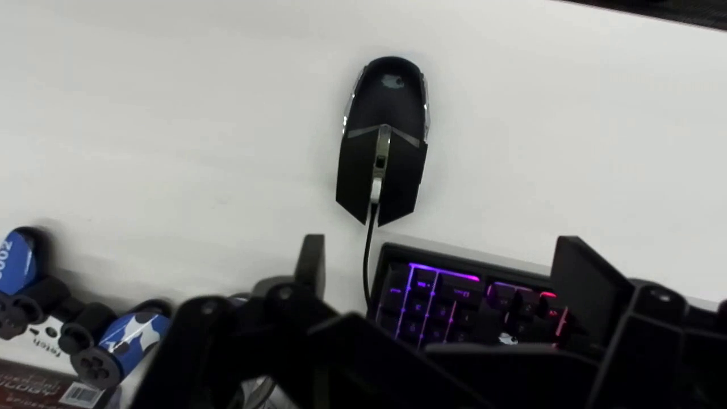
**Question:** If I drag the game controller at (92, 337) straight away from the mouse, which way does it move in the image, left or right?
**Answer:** left

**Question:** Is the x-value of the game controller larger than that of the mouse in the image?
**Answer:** no

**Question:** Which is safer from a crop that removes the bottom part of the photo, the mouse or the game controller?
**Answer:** the mouse

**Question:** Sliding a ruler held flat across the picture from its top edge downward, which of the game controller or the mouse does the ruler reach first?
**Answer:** the mouse

